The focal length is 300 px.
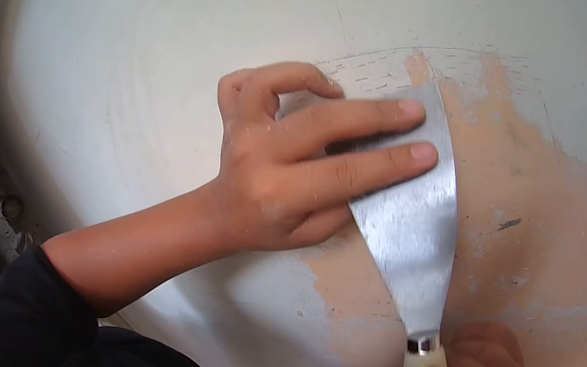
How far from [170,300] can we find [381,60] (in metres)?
0.592

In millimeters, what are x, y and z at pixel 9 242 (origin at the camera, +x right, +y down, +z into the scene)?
(-1282, 227, 864)

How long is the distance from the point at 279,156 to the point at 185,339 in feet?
2.286

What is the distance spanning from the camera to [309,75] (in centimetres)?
14.7

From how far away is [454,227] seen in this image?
124 mm

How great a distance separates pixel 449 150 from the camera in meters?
0.130

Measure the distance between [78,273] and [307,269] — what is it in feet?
0.684

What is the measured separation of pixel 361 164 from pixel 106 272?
0.686ft

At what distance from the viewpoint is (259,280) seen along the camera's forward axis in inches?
12.70

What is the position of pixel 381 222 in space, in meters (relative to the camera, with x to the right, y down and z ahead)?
(0.045, 0.018, 0.144)

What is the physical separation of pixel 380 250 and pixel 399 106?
7.1cm

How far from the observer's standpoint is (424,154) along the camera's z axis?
0.426 ft

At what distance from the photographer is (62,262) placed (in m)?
0.190

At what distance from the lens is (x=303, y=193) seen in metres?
0.141

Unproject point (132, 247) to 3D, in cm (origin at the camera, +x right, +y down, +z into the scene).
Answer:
(-12.5, 4.8, 20.4)

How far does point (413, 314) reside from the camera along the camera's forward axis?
12.5 cm

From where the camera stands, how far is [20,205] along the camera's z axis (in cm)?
91.5
